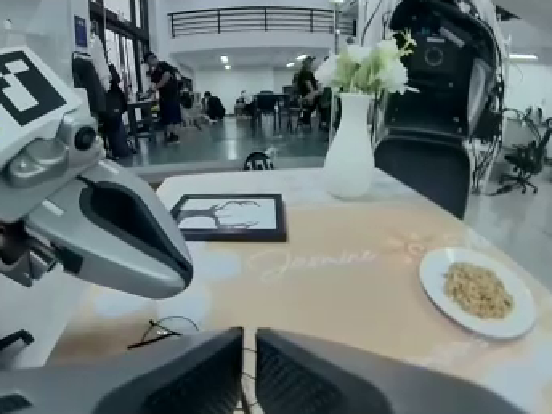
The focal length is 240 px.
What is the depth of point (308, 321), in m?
0.218
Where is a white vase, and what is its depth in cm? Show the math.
Location: (349, 169)
Edges: (331, 146), (371, 146)
Span in pixels = 371 − 331 = 40 px
Actual span ≈ 7.7 cm
Depth = focal length × actual span ÷ span in pixels = 240 × 7.7 ÷ 40 = 46.2 cm
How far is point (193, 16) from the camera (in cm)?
401.9
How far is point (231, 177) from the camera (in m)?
0.613
